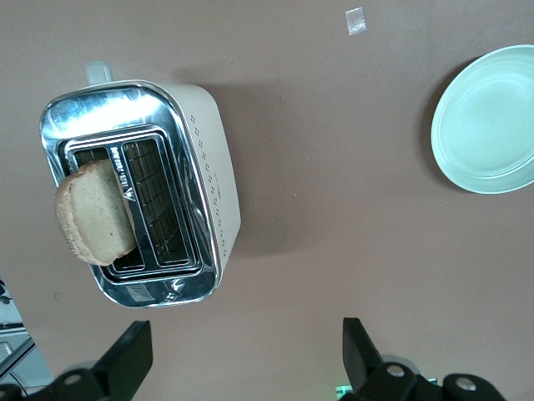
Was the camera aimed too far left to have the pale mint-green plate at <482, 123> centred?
yes

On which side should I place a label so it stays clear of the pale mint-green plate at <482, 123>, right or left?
left

